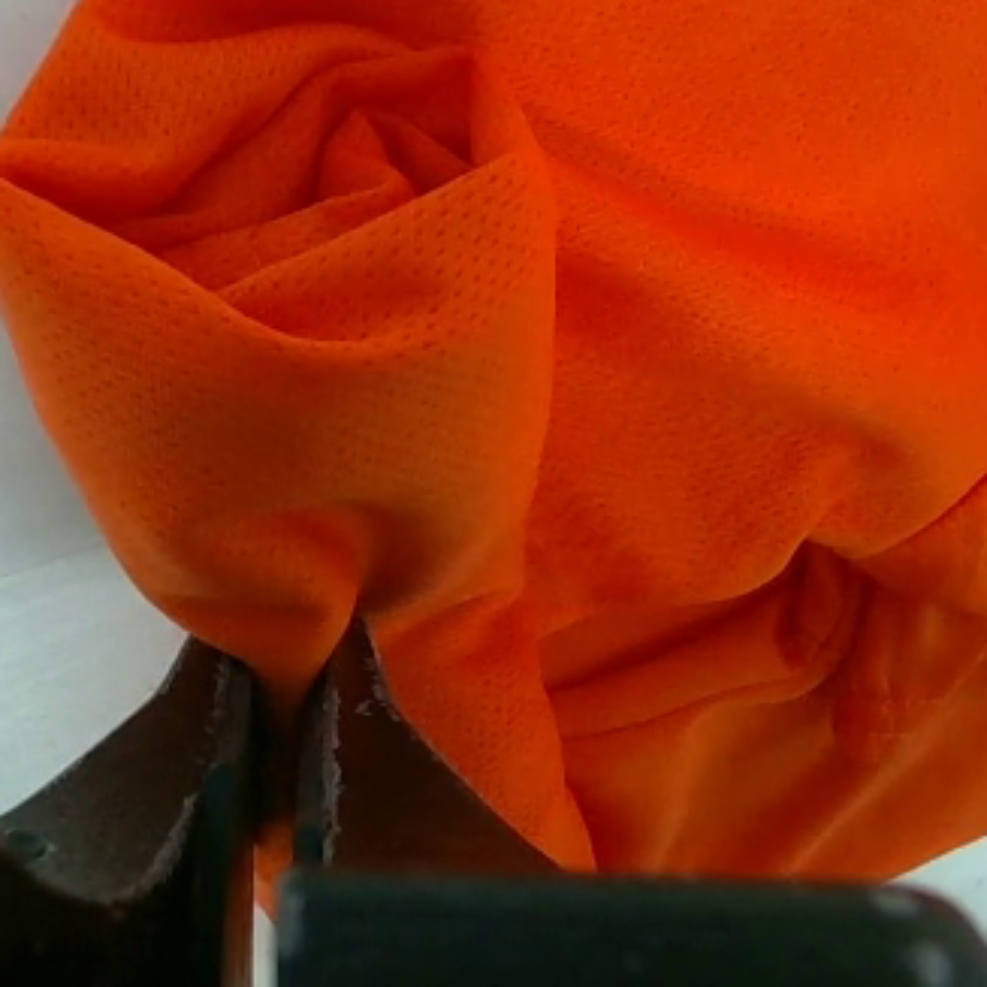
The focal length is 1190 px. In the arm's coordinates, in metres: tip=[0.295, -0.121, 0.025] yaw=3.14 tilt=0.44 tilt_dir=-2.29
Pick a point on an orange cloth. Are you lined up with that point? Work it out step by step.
Orange cloth: at (683, 242)
Spot straight below the gripper: (266, 556)
Gap right in the picture ≈ 0.051 m
Gap up in the picture ≈ 0.044 m
Picture right, in the arm's axes = (cos(yaw), sin(yaw)) = (cos(3.14), sin(3.14)) = (-1.000, 0.002)
Picture up, in the arm's axes = (-sin(yaw), cos(yaw)) = (-0.002, -1.000)
Move = gap right * picture right + gap up * picture up = 0.051 * (-1.000, 0.002) + 0.044 * (-0.002, -1.000) = (-0.051, -0.044) m
Target = tip + move = (0.295, -0.121) + (-0.051, -0.044) = (0.244, -0.165) m
Distance to move = sqrt((-0.051)^2 + (-0.044)^2) = 0.067 m
Lined up (within 0.02 m)? 0.067 >= 0.02, so no
